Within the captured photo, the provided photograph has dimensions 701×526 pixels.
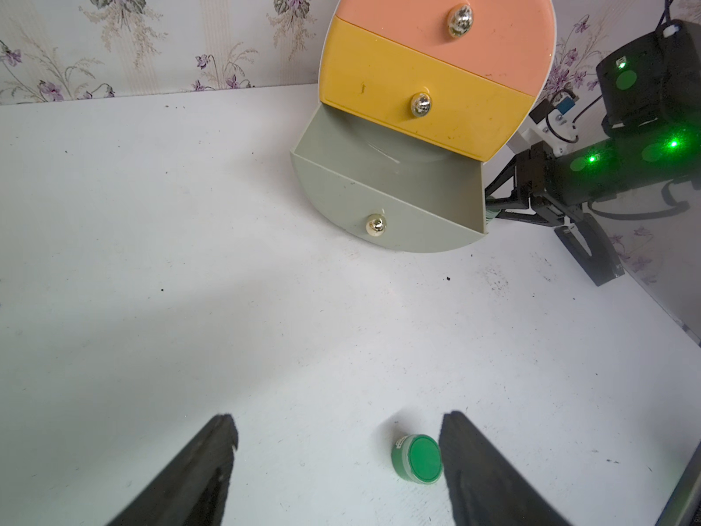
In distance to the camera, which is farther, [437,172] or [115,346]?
[437,172]

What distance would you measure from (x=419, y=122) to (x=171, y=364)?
1.133ft

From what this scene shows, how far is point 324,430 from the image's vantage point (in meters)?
0.268

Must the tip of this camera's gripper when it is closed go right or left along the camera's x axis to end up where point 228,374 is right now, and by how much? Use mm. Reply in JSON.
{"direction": "left", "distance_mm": 108}

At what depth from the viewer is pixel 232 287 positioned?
12.07 inches

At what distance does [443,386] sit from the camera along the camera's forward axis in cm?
31.9

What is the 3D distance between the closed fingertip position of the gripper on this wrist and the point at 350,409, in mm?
203

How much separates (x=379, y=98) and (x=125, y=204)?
303mm

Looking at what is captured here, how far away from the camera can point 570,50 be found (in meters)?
0.561

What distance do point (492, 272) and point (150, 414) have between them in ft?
1.378

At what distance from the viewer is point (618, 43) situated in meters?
0.510

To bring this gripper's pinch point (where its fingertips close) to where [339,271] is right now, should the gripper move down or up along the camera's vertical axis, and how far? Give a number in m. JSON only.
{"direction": "up", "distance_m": 0.039}

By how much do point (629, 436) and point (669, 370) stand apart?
14.5cm

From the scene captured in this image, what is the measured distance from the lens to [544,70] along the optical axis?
28.1 cm

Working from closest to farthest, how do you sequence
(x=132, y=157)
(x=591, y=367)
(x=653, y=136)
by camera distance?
1. (x=653, y=136)
2. (x=132, y=157)
3. (x=591, y=367)

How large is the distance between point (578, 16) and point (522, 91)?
421 millimetres

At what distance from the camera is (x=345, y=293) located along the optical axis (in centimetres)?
34.0

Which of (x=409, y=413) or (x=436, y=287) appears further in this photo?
(x=436, y=287)

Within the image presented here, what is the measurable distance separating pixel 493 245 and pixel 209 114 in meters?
0.455

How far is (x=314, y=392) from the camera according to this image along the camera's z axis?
280mm

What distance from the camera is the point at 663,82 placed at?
0.260 meters

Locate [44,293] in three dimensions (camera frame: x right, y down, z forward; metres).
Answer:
(-0.276, 0.025, 0.256)

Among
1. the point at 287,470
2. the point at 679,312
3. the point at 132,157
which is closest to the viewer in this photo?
the point at 287,470

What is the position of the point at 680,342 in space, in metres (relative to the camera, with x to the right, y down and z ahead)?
(0.491, 0.110, 0.459)

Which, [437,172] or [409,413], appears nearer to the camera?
[409,413]

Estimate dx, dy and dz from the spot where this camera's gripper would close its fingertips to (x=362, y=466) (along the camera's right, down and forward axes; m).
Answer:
(0.013, 0.119, 0.167)

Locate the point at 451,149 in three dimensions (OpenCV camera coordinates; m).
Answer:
(0.122, -0.130, 0.362)
